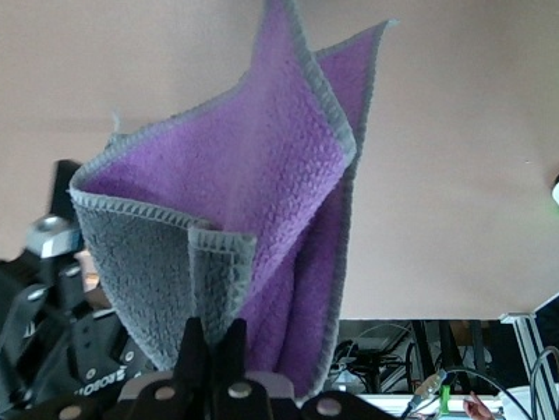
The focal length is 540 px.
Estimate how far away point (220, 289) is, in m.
0.15
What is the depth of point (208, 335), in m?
0.15
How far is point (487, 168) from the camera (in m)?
0.78
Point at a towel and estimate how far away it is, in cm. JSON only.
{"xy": [213, 211], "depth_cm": 16.7}
